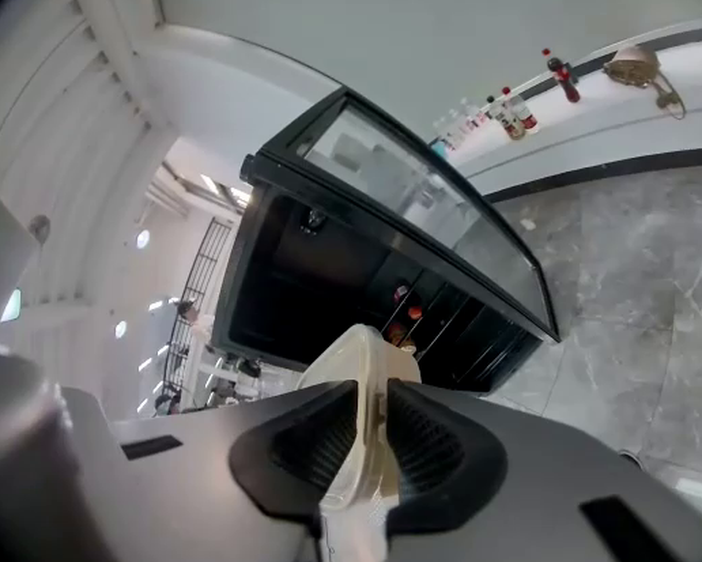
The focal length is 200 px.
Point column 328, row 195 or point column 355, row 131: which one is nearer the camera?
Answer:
point column 328, row 195
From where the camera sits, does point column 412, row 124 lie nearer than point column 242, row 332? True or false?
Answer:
False.
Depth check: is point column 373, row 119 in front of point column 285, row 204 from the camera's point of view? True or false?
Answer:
False.
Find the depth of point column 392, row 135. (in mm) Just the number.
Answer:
458
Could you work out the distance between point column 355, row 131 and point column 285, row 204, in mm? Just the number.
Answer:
234
